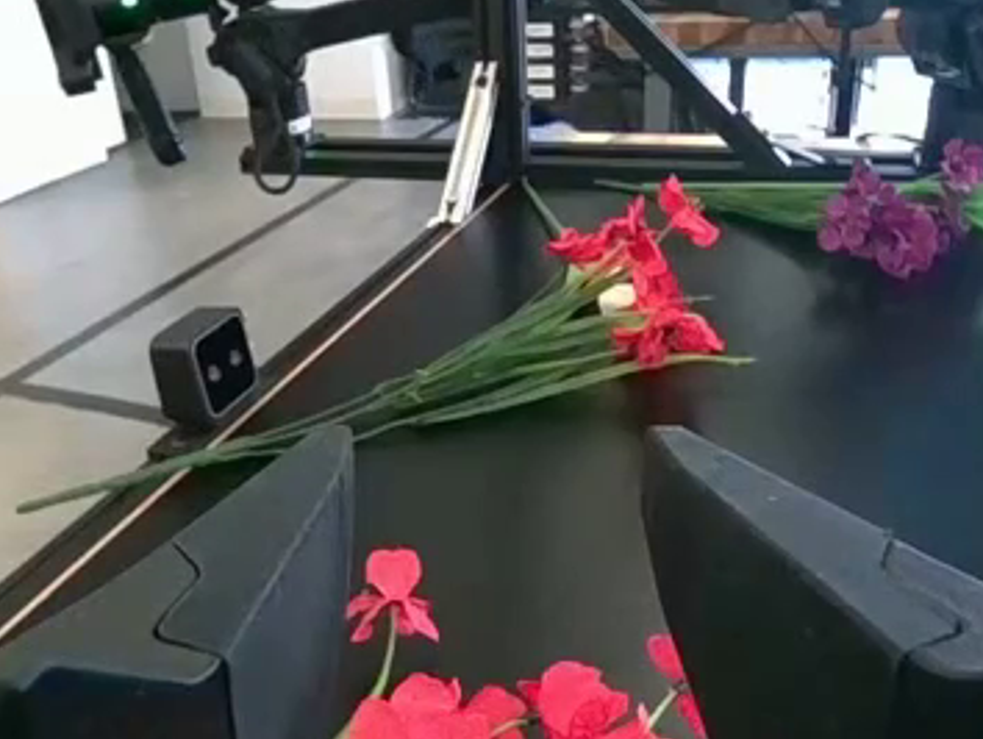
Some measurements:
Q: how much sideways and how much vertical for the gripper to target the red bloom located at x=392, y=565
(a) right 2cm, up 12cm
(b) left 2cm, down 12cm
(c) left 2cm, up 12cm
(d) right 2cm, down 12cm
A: b
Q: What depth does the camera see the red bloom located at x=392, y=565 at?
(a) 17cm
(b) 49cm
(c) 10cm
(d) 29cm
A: d
